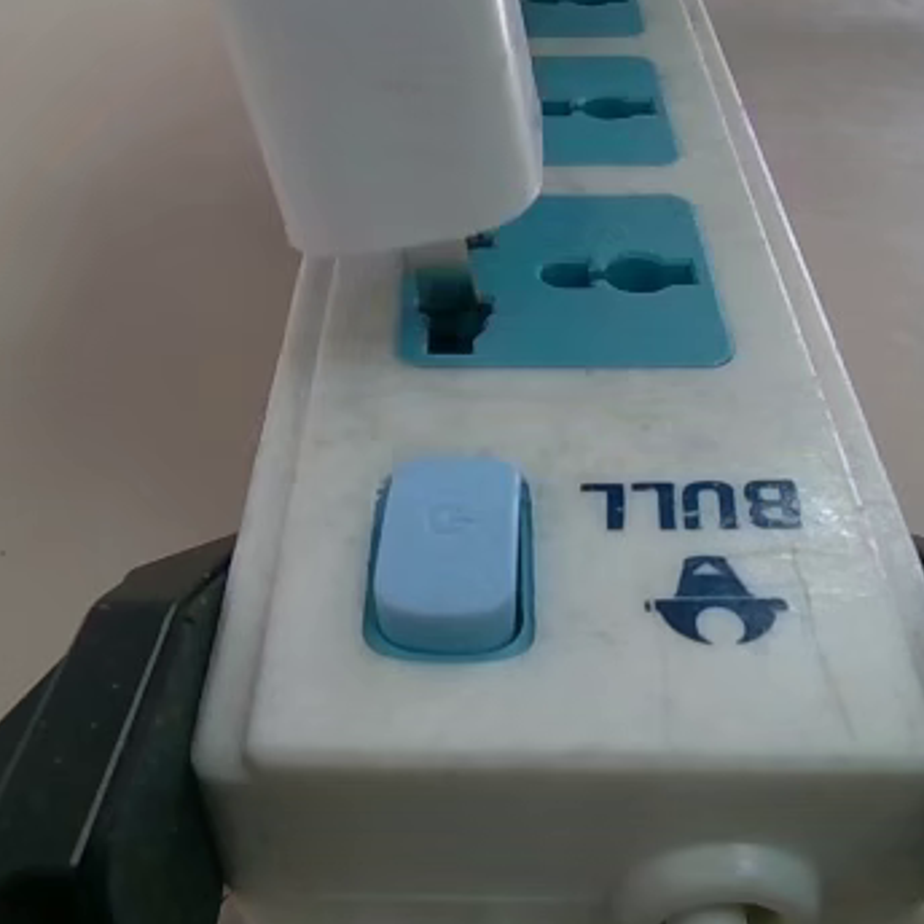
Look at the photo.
If the blue switch at 447,557 tows the power strip at 721,713 behind it, which way is the pair heading in the image, right or left?
Left
Reading the photo row by row from the bottom, which of the power strip at 721,713 or the blue switch at 447,557 would you reach first?
The power strip
Counting items across the picture from one side, which side, right or left, should you count from for the blue switch at 447,557 to be counted before the power strip at 721,713?
Left
